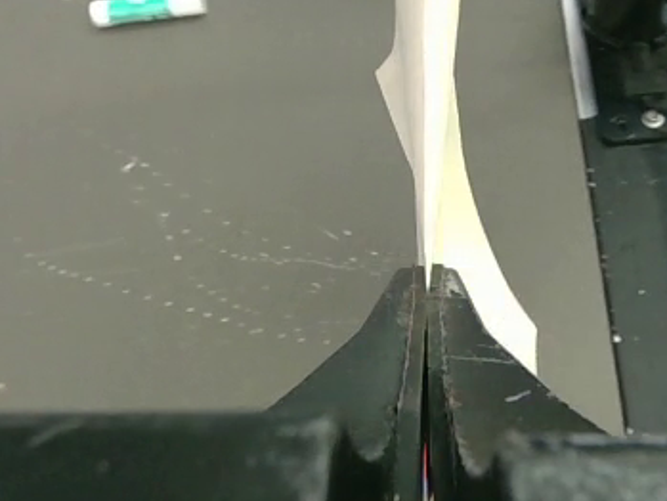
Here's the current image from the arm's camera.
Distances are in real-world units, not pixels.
Please give distance of the spot at (341, 174) from the spot at (16, 0). Answer in a sentence.
I get 31.7 cm.
Please give distance of the spot at (31, 230) from the spot at (107, 111). Answer in a sentence.
I get 9.9 cm.
Please give distance of the spot at (226, 150) from the spot at (188, 44). Answer in a sentence.
I get 10.0 cm.
Between the spot at (365, 306) and the spot at (188, 44), which is nearer the lens? Answer in a sentence.
The spot at (365, 306) sits closer.
Camera-to-spot at (31, 230) range? Answer in a sentence.
The spot at (31, 230) sits about 52.9 cm away.
Is the spot at (107, 111) less than 140 cm away from where the picture was taken?
Yes.
